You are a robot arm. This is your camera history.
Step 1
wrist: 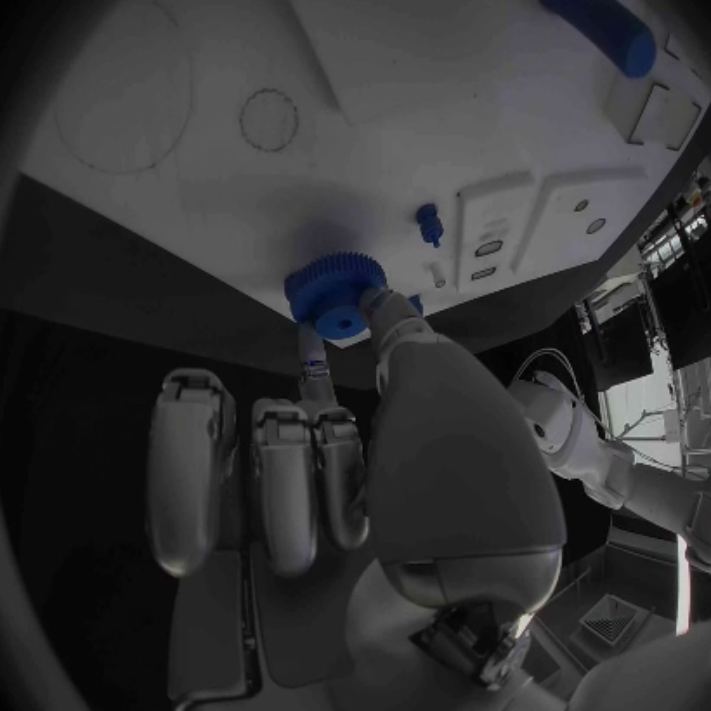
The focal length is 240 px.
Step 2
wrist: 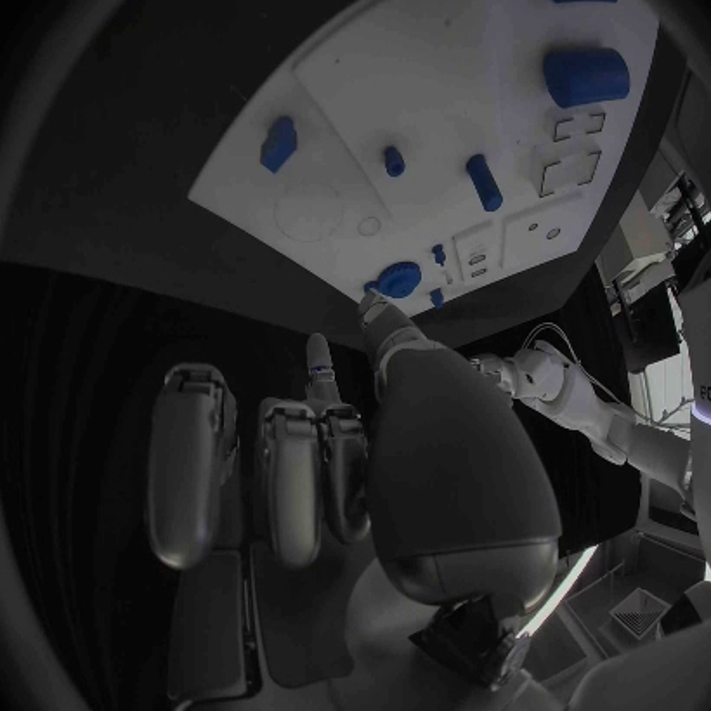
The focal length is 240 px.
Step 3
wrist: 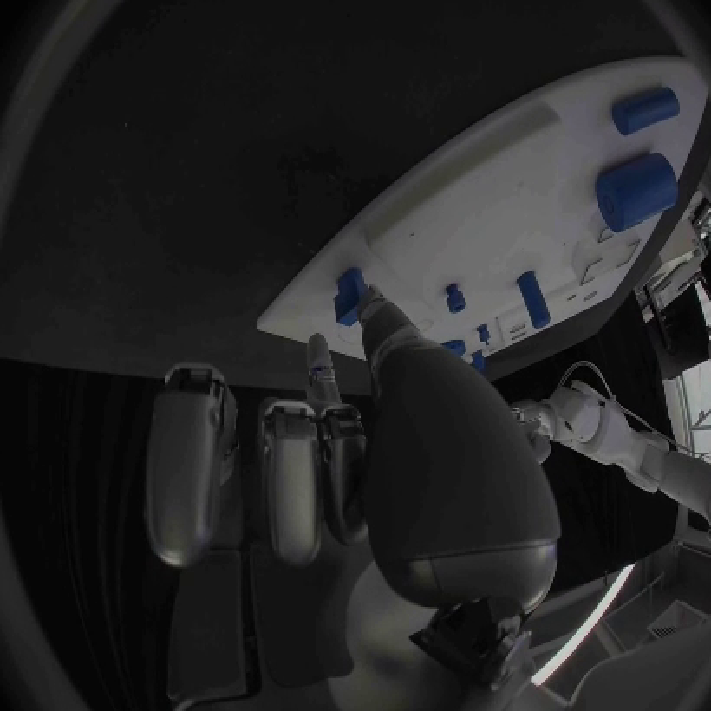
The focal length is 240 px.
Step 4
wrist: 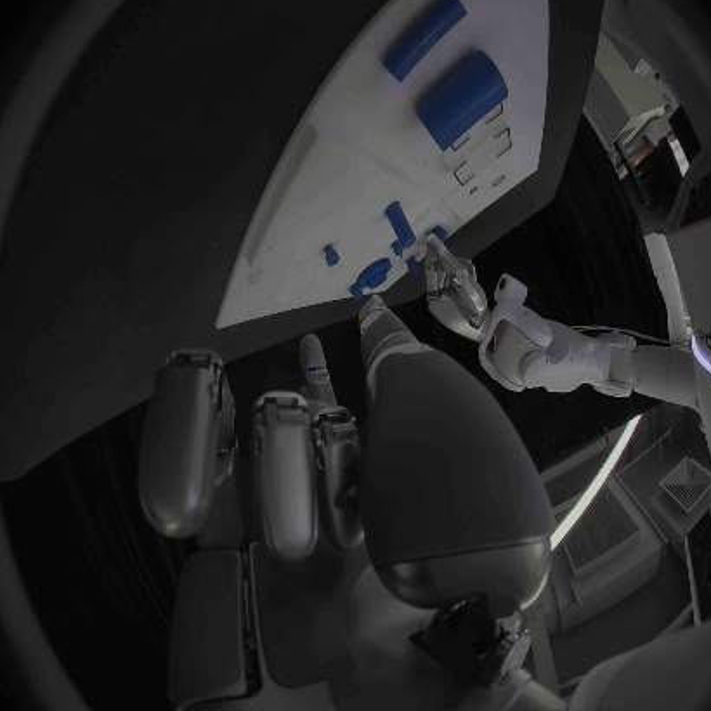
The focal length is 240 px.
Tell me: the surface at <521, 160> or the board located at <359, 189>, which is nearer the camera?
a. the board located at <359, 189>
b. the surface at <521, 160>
a
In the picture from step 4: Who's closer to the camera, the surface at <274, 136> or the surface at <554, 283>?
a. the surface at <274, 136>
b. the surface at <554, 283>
a
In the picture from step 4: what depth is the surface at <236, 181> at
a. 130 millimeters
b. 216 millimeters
a
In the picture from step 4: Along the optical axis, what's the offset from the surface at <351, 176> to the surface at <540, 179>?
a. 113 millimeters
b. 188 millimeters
b
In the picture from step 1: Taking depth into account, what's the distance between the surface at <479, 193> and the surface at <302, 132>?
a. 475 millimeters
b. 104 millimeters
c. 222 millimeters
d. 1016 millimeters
b
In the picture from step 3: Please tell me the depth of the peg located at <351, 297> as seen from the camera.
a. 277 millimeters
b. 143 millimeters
b
